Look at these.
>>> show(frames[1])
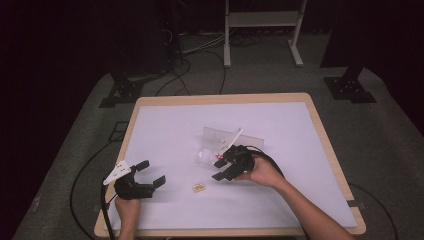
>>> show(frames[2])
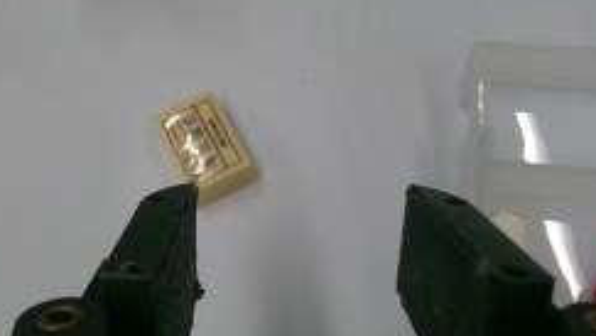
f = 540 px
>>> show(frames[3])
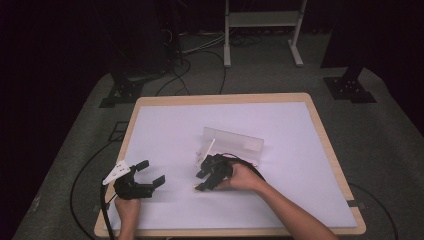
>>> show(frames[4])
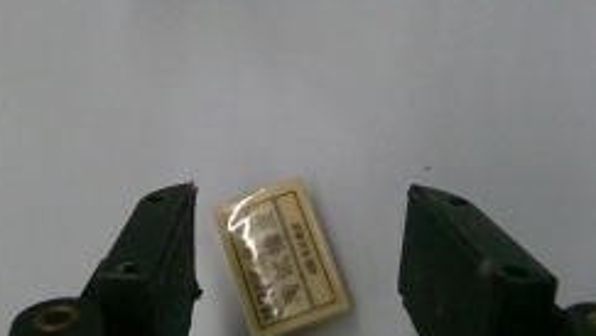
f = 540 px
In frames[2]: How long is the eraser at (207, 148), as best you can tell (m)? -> 0.034 m.
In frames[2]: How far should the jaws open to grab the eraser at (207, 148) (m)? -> 0.022 m.
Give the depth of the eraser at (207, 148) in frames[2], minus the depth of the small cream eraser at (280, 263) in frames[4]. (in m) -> 0.054 m.
